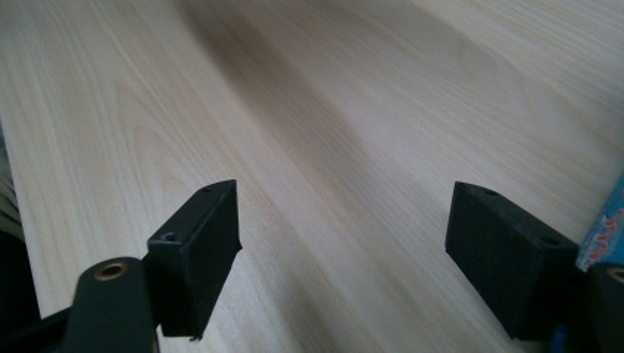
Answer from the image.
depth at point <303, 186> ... 15.0 centimeters.
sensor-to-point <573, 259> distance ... 6.3 centimeters.
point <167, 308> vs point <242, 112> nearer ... Point <167, 308>.
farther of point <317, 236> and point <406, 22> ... Point <406, 22>.
